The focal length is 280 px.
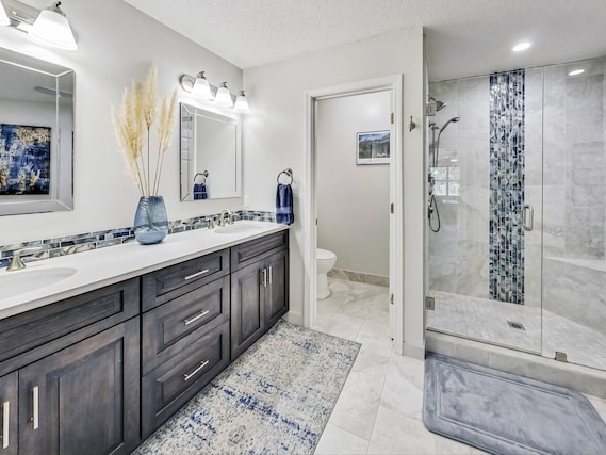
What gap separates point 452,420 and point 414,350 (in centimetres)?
58

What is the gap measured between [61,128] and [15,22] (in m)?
0.46

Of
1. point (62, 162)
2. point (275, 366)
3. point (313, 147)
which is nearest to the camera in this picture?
point (62, 162)

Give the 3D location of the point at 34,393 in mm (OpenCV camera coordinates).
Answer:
(-879, 544, 923)

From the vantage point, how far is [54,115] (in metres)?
1.44

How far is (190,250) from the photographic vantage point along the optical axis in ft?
5.07

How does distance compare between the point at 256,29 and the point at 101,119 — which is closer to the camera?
the point at 101,119

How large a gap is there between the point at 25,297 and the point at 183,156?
146 centimetres

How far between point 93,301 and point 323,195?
2998 mm

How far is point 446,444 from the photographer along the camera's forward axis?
4.52 ft

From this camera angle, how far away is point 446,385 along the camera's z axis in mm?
1806

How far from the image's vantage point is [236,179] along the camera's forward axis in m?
2.67

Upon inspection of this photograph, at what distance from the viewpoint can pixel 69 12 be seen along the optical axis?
1.47 metres

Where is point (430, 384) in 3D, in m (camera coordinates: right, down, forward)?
(0.82, 1.00, 1.82)

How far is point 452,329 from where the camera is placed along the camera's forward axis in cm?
227

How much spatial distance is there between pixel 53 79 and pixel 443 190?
3185mm

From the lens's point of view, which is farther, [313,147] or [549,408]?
[313,147]

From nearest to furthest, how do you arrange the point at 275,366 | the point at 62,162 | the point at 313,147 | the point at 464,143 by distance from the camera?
the point at 62,162, the point at 275,366, the point at 313,147, the point at 464,143

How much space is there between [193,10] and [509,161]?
2.99m

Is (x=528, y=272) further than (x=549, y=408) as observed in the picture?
Yes

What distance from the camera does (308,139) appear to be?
2393mm

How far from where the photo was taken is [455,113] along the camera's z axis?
292cm

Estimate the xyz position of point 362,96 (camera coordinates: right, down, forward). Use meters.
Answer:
(0.72, -1.59, 3.45)
